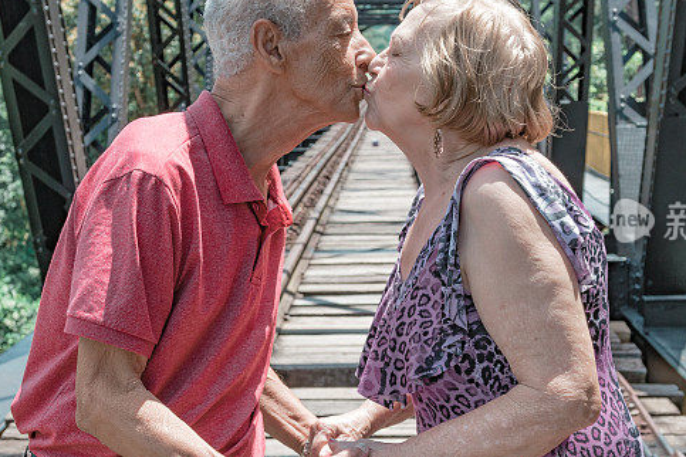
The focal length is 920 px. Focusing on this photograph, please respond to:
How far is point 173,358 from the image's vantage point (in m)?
1.73

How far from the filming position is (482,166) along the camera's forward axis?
5.07ft

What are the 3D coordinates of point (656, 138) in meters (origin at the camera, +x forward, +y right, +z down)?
(6.47, 2.22, -0.64)

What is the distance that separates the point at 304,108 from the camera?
1.93 m

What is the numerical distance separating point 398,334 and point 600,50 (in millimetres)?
40104

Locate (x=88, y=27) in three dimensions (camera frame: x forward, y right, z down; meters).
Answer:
(6.96, -1.91, -1.51)

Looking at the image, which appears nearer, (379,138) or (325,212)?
(325,212)

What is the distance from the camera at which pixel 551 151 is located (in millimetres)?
9635

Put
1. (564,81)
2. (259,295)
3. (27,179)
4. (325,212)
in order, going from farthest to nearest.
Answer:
1. (325,212)
2. (564,81)
3. (27,179)
4. (259,295)

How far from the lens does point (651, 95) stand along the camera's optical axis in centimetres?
657

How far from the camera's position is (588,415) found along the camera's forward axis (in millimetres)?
1518

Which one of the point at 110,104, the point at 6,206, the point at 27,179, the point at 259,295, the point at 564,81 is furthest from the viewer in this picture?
the point at 6,206

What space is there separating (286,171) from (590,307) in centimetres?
1448

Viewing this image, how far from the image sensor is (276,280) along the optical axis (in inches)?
83.1

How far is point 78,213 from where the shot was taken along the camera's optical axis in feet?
5.78

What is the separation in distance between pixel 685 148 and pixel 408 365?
5.40 m

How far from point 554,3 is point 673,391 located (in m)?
5.47

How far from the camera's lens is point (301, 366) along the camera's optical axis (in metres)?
5.56

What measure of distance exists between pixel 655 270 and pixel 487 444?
5618 mm

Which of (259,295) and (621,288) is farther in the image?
(621,288)

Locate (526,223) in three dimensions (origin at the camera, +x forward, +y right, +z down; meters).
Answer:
(1.49, 0.30, -0.01)

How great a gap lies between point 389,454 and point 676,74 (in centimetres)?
539
